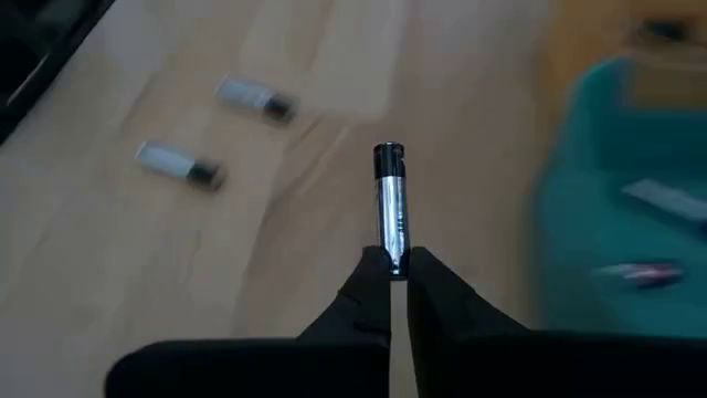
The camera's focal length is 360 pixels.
Distance of the slim silvery battery at (389, 205) from the lens? -> 105 millimeters
Tell me: pixel (199, 263) or pixel (554, 113), which is nearer the camera? -> pixel (199, 263)
Guess how far pixel (389, 28) is from the lens. -> 222 millimeters
What's the distance from my viewpoint to pixel (379, 54)? -> 211 millimeters
Camera-to-pixel (456, 133) range? -> 182 millimeters
I'd like the distance from the camera to pixel (574, 324). -> 133 millimeters
How far are the slim silvery battery at (389, 205) and pixel (389, 28) from each other? -> 159 millimeters
